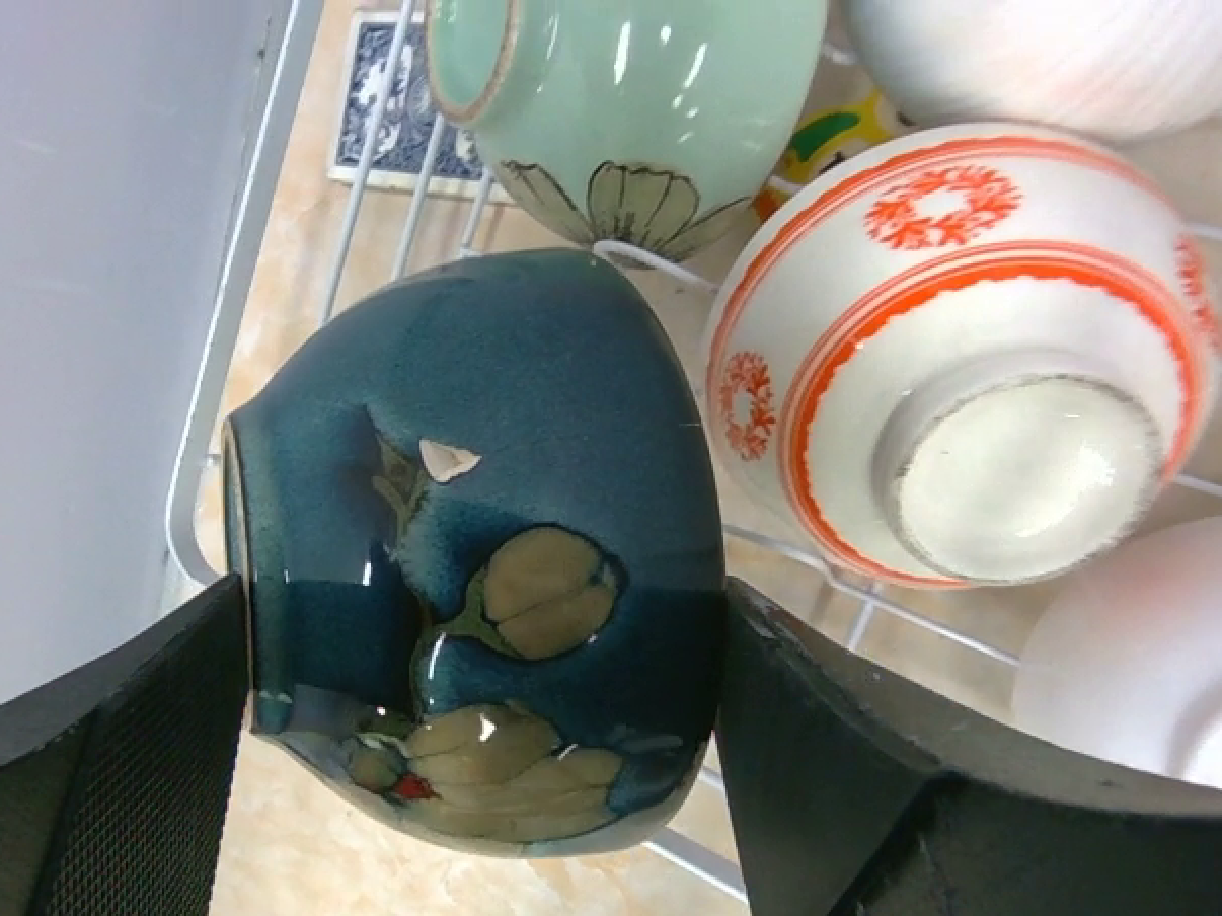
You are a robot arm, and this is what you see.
Since the white bowl at 1174,653 won't move, the dark blue painted bowl at 471,497 must go to the right in the image to meet it.
Judged by distance to the camera, the white bowl at 1174,653 versus the dark blue painted bowl at 471,497 is farther.
Vertical direction in the photo, the dark blue painted bowl at 471,497 to the white bowl at 1174,653: down.
